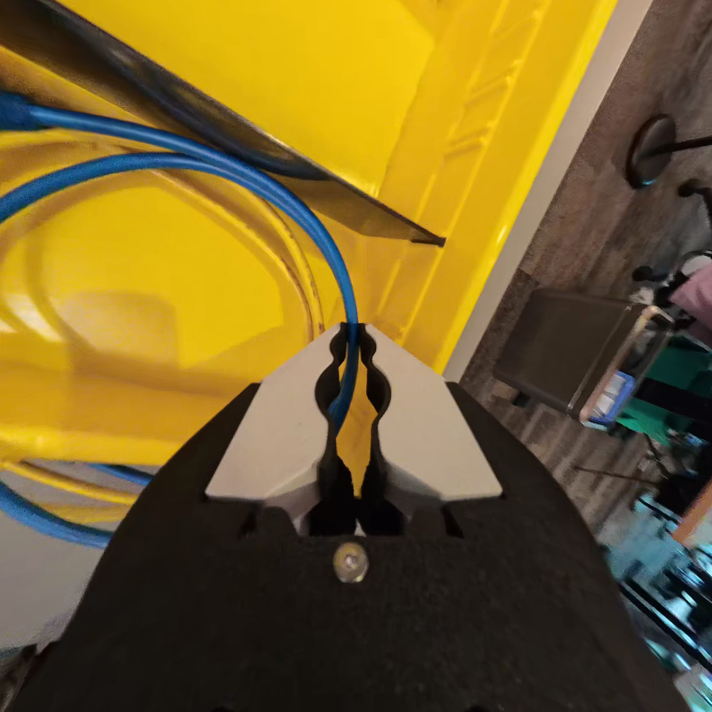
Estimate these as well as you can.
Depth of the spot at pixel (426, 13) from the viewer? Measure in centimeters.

16.7

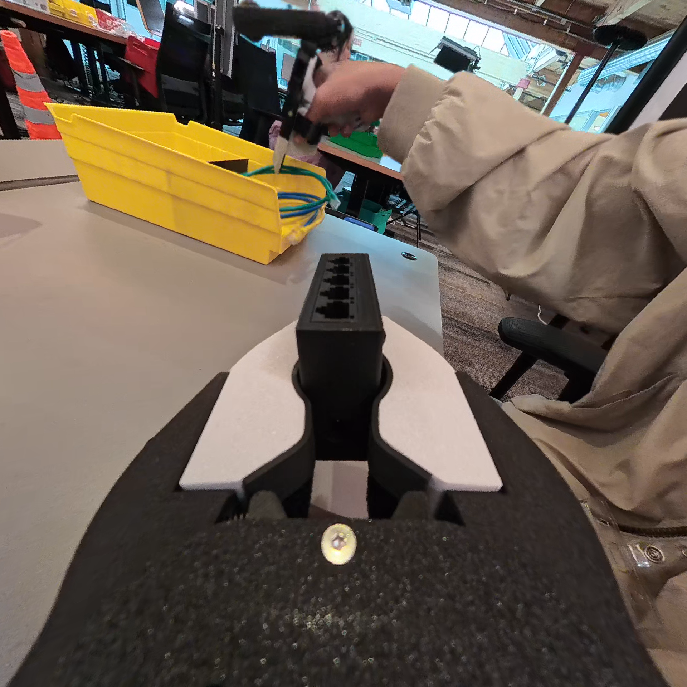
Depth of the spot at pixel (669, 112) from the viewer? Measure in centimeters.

38.7

